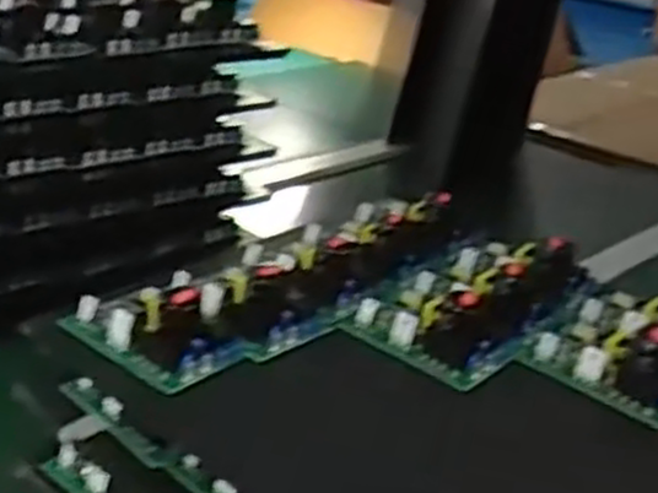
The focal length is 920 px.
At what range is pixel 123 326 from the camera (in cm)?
58.0

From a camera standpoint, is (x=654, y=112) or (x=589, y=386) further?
(x=654, y=112)

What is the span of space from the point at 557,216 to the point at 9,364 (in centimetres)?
107.3

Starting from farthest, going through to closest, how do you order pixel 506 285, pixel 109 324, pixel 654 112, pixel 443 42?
pixel 654 112
pixel 443 42
pixel 506 285
pixel 109 324

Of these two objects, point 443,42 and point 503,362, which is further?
point 443,42

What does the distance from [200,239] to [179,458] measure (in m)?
0.464

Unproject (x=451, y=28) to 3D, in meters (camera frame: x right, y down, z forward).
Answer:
(0.168, -0.300, 1.260)

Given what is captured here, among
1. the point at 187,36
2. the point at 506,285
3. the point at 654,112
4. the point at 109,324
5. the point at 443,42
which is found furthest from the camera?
the point at 654,112

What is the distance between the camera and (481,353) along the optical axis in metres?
0.606

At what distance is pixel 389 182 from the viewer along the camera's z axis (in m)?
1.372

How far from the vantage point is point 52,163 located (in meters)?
0.865

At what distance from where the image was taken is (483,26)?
1.186 metres

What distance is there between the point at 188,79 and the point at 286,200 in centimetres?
45.4

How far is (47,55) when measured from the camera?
2.676ft

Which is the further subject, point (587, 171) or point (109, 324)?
point (587, 171)

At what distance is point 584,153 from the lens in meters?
1.661

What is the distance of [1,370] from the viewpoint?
2.982ft

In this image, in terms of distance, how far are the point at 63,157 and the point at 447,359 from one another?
0.451m

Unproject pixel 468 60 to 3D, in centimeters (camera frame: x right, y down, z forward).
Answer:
(18.4, -24.5, 120.7)

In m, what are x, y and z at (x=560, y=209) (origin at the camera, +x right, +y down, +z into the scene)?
(0.425, -0.069, 1.679)

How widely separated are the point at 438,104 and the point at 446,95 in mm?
33

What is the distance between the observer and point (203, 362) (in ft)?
1.881

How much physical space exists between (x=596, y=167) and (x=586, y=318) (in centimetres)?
102.5
